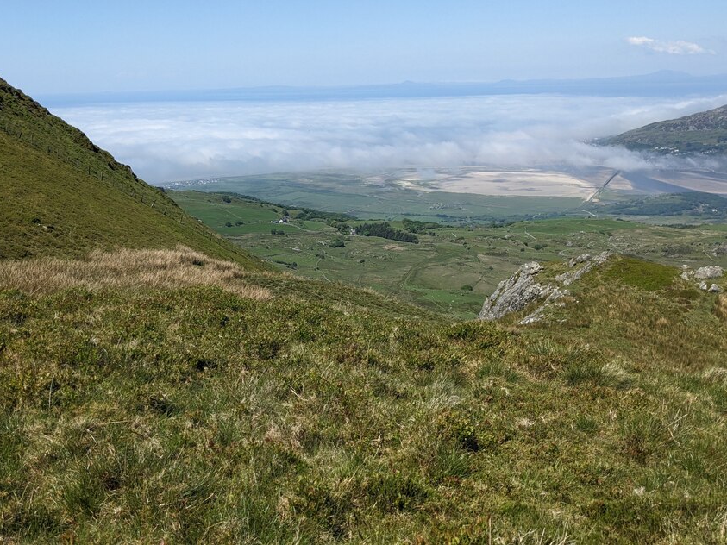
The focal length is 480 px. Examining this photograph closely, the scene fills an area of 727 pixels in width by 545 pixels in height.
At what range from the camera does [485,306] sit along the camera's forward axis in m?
40.6

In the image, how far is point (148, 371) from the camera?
28.8 ft

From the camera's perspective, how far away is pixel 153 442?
6.37 m

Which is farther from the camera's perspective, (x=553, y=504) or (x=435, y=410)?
(x=435, y=410)

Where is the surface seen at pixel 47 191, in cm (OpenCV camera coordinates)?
(-2650, -676, 3999)

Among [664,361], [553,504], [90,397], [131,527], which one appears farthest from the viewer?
[664,361]

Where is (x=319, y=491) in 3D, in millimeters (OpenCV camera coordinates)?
(-521, 2594, 5683)

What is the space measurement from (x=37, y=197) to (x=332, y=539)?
1649 inches

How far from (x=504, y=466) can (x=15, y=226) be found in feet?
117

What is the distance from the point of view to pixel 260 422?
24.0ft

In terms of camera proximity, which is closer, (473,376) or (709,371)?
(473,376)

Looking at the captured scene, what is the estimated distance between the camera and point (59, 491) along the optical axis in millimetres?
5247

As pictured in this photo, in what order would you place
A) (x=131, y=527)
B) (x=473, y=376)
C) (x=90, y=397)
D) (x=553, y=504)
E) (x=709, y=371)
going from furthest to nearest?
1. (x=709, y=371)
2. (x=473, y=376)
3. (x=90, y=397)
4. (x=553, y=504)
5. (x=131, y=527)

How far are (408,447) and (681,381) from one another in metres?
8.18

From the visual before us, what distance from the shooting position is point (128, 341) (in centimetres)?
1004

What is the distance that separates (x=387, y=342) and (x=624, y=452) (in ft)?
20.0

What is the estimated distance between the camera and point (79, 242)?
111ft

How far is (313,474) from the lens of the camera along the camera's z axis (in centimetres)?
610

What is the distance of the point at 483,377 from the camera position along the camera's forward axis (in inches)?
410

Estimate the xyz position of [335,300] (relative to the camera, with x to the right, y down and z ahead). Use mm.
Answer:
(-1606, 1627, 27882)

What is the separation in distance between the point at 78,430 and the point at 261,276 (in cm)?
2362

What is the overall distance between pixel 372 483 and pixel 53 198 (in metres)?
42.9

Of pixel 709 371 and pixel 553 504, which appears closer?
pixel 553 504
